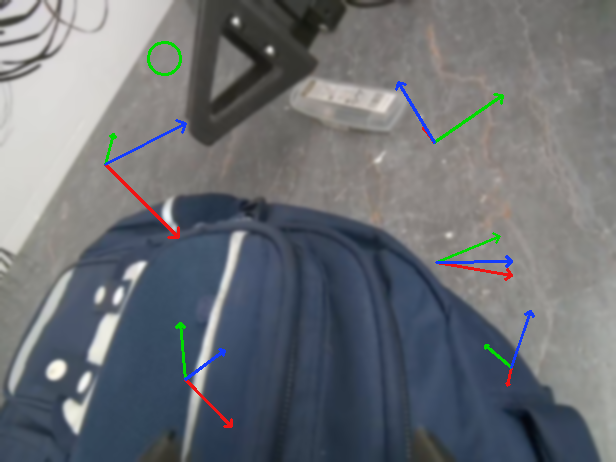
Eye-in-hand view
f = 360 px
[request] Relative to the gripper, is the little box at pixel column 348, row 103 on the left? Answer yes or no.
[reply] No.
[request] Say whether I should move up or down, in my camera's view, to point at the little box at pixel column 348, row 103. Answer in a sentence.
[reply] From the wrist cam's viewpoint, getting the tool on the little box at pixel column 348, row 103 means going up.
